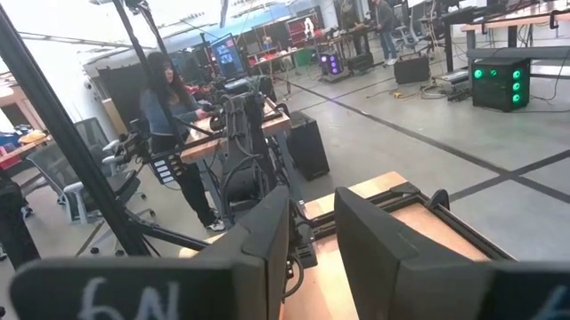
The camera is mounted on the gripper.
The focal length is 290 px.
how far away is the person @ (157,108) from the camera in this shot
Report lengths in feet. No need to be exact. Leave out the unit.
7

